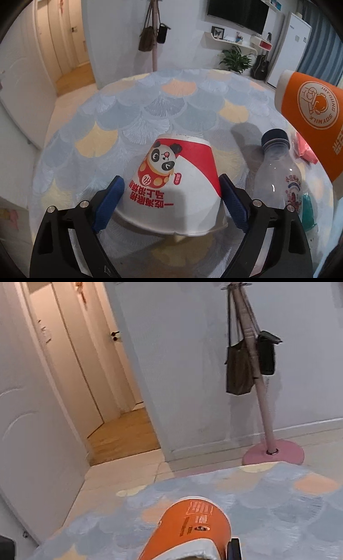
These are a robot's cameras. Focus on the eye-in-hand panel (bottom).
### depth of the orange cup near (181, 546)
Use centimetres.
Estimated at 10.1 cm.

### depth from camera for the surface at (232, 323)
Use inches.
Estimated at 53.0 in.

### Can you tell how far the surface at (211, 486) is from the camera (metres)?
Close to 0.354 m.

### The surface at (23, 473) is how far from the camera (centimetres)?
Maybe 154.3 cm.

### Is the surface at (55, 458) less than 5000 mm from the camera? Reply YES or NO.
YES

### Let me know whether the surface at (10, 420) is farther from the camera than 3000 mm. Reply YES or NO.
NO

